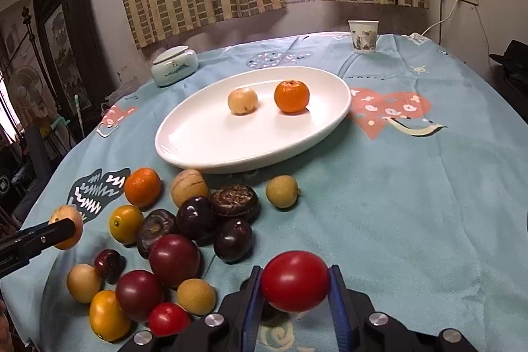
To fit around the red tomato at (x=295, y=282), the fingers should spread three centimetres.
The teal patterned cloth at (x=421, y=209) has a depth from the camera of nineteen centimetres.
Of the small orange at (x=291, y=97) and the red tomato at (x=295, y=282), the shallower in depth is the red tomato.
Looking at the paper cup at (x=363, y=36) and the white oval plate at (x=188, y=149), the one further back is the paper cup.
Along the camera's viewing axis, the tan fruit at (x=242, y=101) is thirty-one centimetres out.
